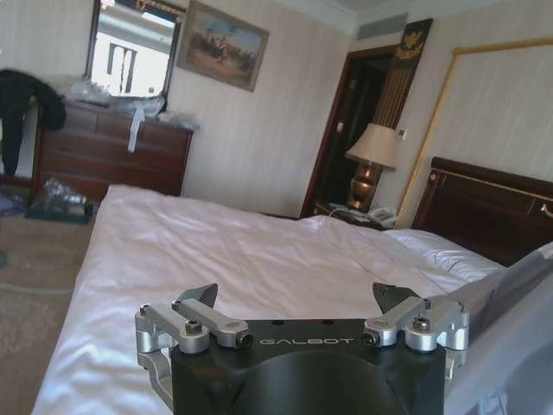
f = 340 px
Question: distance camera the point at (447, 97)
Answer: 2.57 meters

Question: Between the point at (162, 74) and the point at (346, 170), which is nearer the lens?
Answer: The point at (162, 74)

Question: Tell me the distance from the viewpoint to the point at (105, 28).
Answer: 2.94 meters

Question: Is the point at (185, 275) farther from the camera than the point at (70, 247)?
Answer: No

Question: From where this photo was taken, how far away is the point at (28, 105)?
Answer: 2.31 meters

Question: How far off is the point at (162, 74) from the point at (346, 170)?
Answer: 2.25 meters

